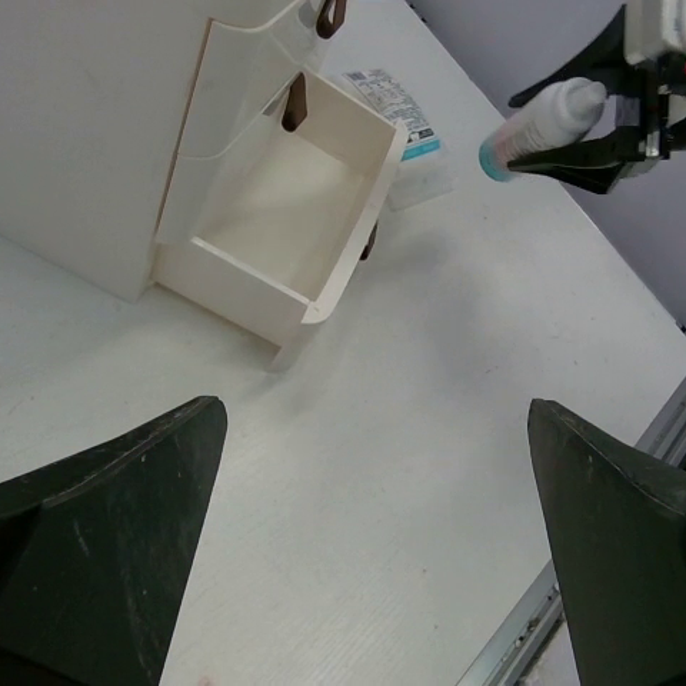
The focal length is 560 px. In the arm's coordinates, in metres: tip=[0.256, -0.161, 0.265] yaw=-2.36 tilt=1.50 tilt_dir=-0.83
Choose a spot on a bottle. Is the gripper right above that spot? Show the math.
Bottle: at (542, 126)
Where the gripper would land: (189, 588)
Gap right in the image ≈ 0.140 m
Gap up in the image ≈ 0.276 m
Image right, in the arm's axes = (cos(yaw), sin(yaw)) = (cos(-2.36), sin(-2.36)) = (-0.710, -0.704)
Image up, in the arm's axes = (-sin(yaw), cos(yaw)) = (0.704, -0.710)
Move = gap right × image right + gap up × image up = 0.140 × (-0.710, -0.704) + 0.276 × (0.704, -0.710) = (0.095, -0.295) m
New position = tip + move = (0.256, -0.161) + (0.095, -0.295) = (0.351, -0.456) m
Length of the move = √(0.095² + (-0.295)²) = 0.310 m
Lined up (within 0.02 m)? 0.310 ≥ 0.02, so no
